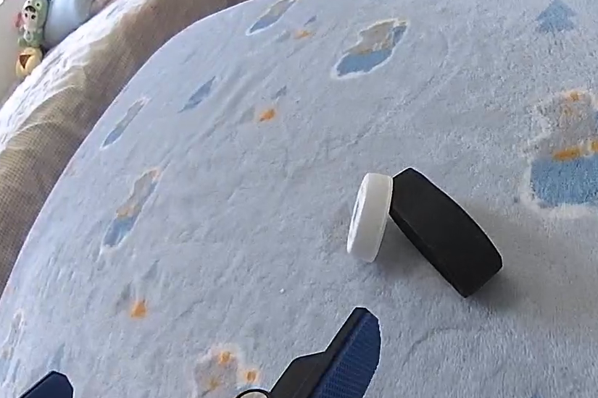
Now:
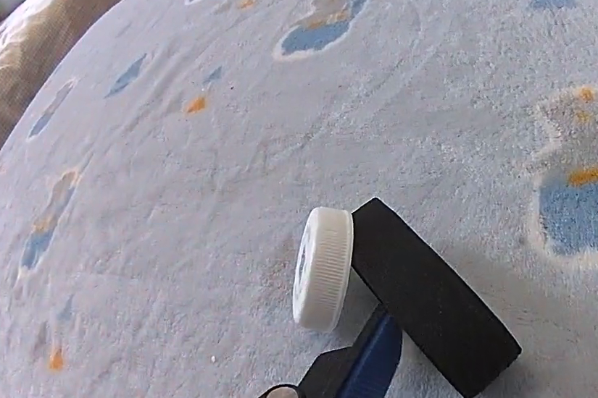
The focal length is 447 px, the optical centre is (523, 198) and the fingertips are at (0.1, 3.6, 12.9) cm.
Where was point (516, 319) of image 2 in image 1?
[507, 252]
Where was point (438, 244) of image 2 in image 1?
[455, 204]
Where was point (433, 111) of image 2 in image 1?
[455, 113]
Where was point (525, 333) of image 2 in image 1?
[514, 261]
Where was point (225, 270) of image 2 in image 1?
[294, 230]
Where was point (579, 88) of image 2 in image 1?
[568, 92]
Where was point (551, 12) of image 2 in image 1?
[552, 34]
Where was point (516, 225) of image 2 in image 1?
[513, 189]
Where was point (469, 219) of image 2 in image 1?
[478, 187]
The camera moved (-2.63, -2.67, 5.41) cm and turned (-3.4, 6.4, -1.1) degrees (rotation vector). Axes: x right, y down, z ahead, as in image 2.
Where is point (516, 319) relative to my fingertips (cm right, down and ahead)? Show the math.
In image 1: (507, 252)
Lens distortion: small
Without the rotation = (507, 252) rotated by (3.4, -6.4, 1.1) degrees = (456, 225)
Shift in y = 225 − 319 = -94 px
Pixels from centre = 225 − 198 = 27 px
Depth = (focal length × move down − pixels from centre × move ahead) / shift = (447 × (-2.67) − 27 × 5.41) / (-94) = (-1193.49 − 146.07) / (-94) = -1339.56 / (-94) = 14.3 cm
Right of the camera = (x − centre x) × depth / focal length = (516 − 523) × 14.3 / 447 = -0.2 cm
Down from the camera = (y − centre y) × depth / focal length = (319 − 198) × 14.3 / 447 = 3.9 cm
From the fingertips = (right, down, depth) − fingertips = (-0.2, 3.9, 14.3) − (0.1, 3.6, 12.9) = (-0.3, 0.3, 1.4) cm
Between the fingers? maybe
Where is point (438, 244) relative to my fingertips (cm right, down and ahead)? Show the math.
In image 1: (455, 204)
Lens distortion: small
Without the rotation = (455, 204) rotated by (3.4, -6.4, 1.1) degrees = (403, 175)
Shift in y = 175 − 244 = -69 px
Pixels from centre = 175 − 198 = -23 px
Depth = (focal length × move down − pixels from centre × move ahead) / shift = (447 × (-2.67) − (-23) × 5.41) / (-69) = (-1193.49 − (-124.43)) / (-69) = -1069.06 / (-69) = 15.5 cm
Right of the camera = (x − centre x) × depth / focal length = (438 − 523) × 15.5 / 447 = -2.9 cm
Down from the camera = (y − centre y) × depth / focal length = (244 − 198) × 15.5 / 447 = 1.6 cm
From the fingertips = (right, down, depth) − fingertips = (-2.9, 1.6, 15.5) − (0.1, 3.6, 12.9) = (-3.0, -2.0, 2.6) cm
Between the fingers? no
